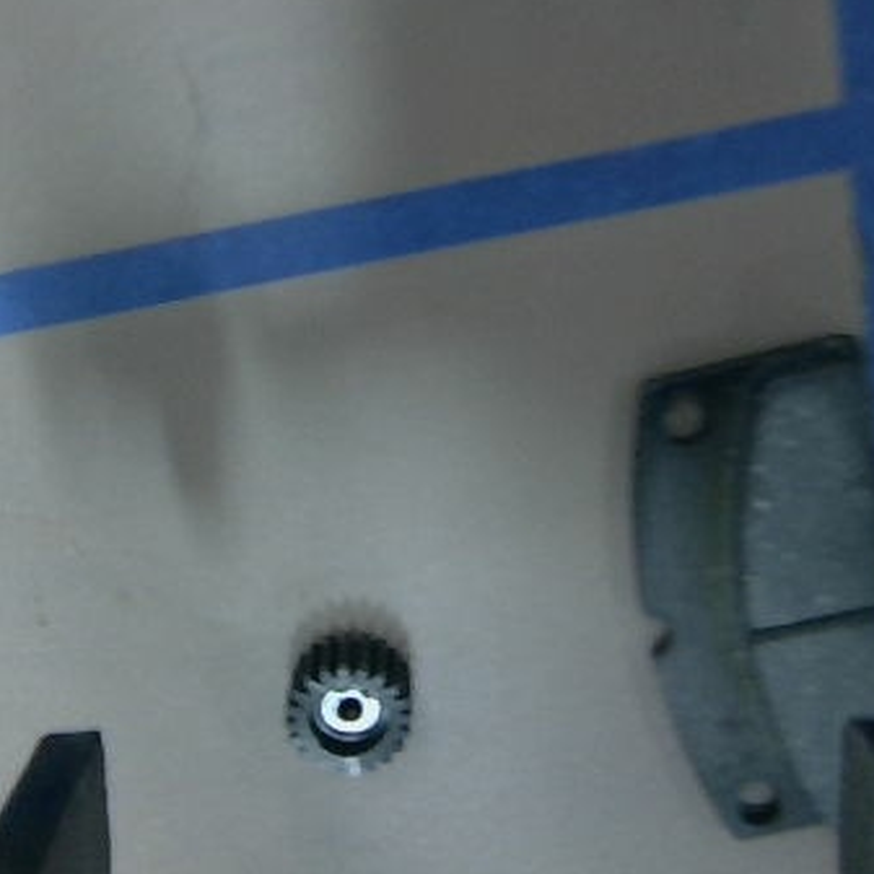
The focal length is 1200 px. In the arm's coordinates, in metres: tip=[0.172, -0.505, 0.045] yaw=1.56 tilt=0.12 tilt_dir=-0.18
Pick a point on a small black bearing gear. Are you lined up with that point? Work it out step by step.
Small black bearing gear: at (351, 680)
Spot straight below the gripper: (452, 595)
Gap right in the image ≈ -0.018 m
Gap up in the image ≈ -0.013 m
Image right, in the arm's axes = (cos(yaw), sin(yaw)) = (cos(1.56), sin(1.56)) = (0.011, 1.000)
Image up, in the arm's axes = (-sin(yaw), cos(yaw)) = (-1.000, 0.011)
Move = gap right × image right + gap up × image up = -0.018 × (0.011, 1.000) + (-0.013) × (-1.000, 0.011) = (0.013, -0.018) m
New position = tip + move = (0.172, -0.505) + (0.013, -0.018) = (0.185, -0.523) m
Length of the move = √(0.013² + (-0.018)²) = 0.022 m
Lined up (within 0.02 m)? 0.022 ≥ 0.02, so no
